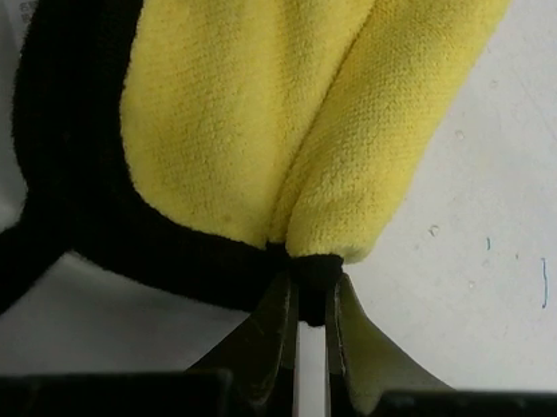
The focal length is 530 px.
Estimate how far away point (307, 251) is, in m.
0.141
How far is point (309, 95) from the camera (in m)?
0.142
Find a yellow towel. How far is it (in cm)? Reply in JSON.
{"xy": [313, 27], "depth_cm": 13.7}
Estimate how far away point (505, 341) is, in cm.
22.5
